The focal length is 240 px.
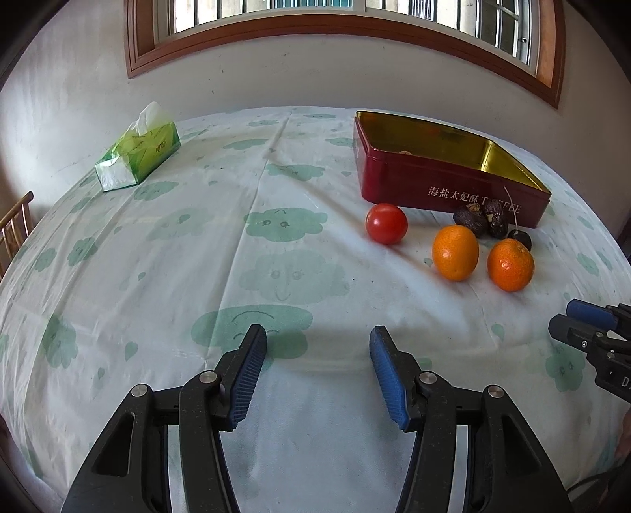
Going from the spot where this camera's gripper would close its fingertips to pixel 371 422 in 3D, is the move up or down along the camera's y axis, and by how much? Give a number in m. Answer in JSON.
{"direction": "down", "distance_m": 0.039}

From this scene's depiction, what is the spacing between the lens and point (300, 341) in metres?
0.126

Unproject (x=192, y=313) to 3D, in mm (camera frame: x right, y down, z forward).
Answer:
(-77, 29, 134)

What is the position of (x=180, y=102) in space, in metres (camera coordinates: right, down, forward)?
(-0.441, -0.531, 0.557)

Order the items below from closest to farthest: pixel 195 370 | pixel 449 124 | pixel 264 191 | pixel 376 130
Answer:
pixel 195 370 < pixel 264 191 < pixel 376 130 < pixel 449 124

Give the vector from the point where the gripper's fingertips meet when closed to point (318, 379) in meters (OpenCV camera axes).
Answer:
(0.001, 0.021, -0.019)

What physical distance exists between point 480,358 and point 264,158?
0.988ft

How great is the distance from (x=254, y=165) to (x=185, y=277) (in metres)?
0.173

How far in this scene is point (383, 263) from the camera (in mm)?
163

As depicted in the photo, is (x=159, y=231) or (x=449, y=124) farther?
(x=449, y=124)

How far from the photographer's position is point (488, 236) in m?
0.190

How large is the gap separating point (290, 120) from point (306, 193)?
29.8 centimetres

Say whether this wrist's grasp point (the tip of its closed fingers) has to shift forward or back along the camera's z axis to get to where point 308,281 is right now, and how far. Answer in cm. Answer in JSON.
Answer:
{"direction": "forward", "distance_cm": 2.3}

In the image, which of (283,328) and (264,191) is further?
(264,191)

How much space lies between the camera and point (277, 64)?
19.55 inches

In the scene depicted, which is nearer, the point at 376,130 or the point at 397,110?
the point at 376,130

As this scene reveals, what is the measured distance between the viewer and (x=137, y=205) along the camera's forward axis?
8.75 inches

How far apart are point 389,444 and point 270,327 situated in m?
0.089

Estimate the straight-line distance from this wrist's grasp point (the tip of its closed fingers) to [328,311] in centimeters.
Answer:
1.4

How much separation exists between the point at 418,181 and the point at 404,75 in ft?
1.911

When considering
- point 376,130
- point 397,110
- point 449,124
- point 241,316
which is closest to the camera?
point 241,316

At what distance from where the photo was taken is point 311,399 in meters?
0.105

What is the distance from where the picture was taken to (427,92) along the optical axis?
523 millimetres

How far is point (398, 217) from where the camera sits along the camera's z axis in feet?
0.533

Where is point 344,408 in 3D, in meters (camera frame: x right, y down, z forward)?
(0.013, 0.068, 0.101)

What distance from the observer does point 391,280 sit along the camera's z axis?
0.503 feet

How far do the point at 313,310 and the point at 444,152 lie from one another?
0.345 m
